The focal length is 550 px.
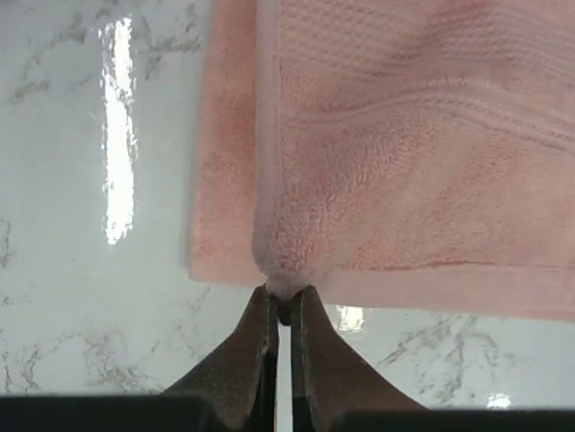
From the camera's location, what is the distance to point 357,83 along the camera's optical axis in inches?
6.98

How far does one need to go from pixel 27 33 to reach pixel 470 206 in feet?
0.577

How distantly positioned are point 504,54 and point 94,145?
0.158m

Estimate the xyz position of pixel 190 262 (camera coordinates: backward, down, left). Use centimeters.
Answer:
(-24.5, 2.1, 4.3)

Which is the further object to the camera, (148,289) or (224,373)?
(148,289)

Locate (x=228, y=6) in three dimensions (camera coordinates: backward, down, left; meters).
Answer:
(-0.210, -0.079, 0.022)

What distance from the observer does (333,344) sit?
10.1 cm

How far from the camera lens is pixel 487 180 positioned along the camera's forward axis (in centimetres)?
19.7

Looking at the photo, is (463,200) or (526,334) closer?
(463,200)

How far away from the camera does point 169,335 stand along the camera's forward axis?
25.6cm

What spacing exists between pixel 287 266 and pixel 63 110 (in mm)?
130

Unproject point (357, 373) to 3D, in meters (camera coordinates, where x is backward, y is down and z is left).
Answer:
(-0.087, 0.025, -0.011)

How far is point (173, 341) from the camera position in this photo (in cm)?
25.7

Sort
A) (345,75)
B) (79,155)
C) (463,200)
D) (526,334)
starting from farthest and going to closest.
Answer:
(526,334) → (79,155) → (463,200) → (345,75)

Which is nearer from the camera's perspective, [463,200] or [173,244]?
[463,200]

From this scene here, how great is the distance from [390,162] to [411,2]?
0.053 metres

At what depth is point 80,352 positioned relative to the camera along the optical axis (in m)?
0.254

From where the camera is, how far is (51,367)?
25.5cm

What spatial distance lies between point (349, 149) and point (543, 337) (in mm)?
179

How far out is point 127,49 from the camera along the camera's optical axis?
21.3 cm

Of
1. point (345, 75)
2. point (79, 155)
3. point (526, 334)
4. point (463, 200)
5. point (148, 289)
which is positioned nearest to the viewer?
point (345, 75)

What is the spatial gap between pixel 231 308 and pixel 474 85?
0.467 ft

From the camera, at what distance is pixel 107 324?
25.1 cm
